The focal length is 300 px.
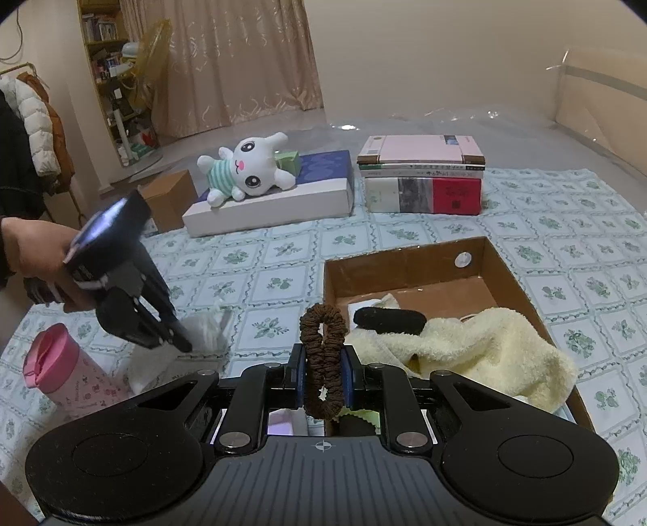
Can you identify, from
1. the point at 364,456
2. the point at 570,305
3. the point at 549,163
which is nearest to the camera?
the point at 364,456

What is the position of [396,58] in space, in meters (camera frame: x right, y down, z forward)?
(0.316, -0.952, 1.009)

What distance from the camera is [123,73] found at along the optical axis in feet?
3.841

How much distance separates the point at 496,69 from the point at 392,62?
0.503 meters

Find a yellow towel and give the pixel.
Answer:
[485, 348]

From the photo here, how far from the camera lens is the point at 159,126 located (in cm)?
187.7

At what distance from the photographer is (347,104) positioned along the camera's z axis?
1.175 metres

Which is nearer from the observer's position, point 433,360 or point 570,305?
point 433,360

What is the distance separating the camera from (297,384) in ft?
0.292

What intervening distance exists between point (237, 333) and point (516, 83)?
1.551 metres

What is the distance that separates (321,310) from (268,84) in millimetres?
2130

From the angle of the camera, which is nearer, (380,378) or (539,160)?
(380,378)

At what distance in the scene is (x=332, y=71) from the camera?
1078mm

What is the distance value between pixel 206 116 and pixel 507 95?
6.358ft

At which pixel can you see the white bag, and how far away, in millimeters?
(206, 328), 370 millimeters

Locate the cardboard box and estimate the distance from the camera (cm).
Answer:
(409, 259), 36.0 cm

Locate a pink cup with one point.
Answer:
[61,372]

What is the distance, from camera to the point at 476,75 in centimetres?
100.0

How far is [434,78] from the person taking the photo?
3.433ft

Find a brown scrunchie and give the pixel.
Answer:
[322,356]

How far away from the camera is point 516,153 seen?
72.6cm

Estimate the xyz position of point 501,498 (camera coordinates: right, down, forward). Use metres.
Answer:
(0.031, 0.037, 0.035)

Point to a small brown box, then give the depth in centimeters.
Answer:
[170,198], 62.6 centimeters
